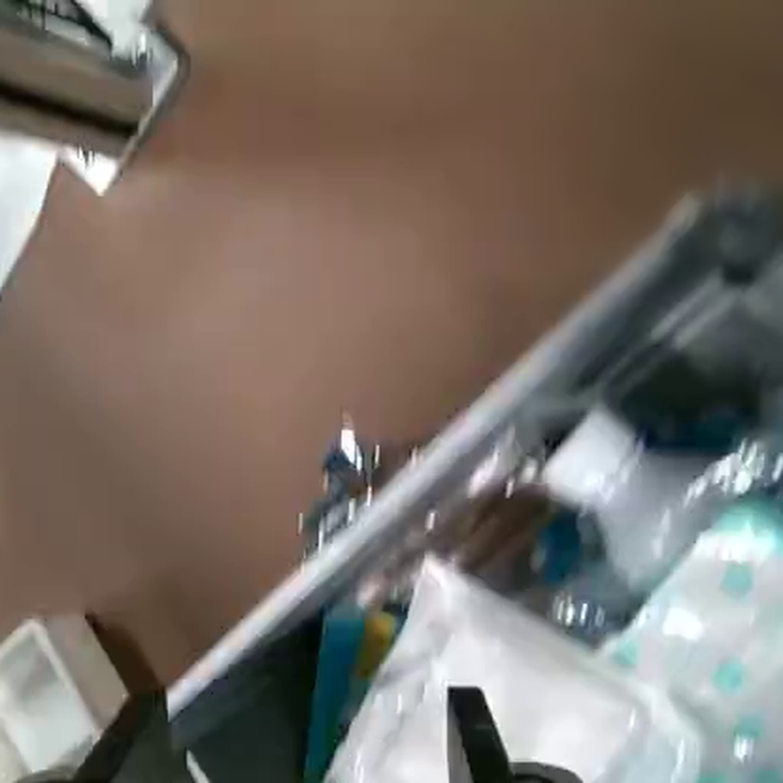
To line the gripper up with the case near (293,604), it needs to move 0.3 in left.
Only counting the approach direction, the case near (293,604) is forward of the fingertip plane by 2.3 in.
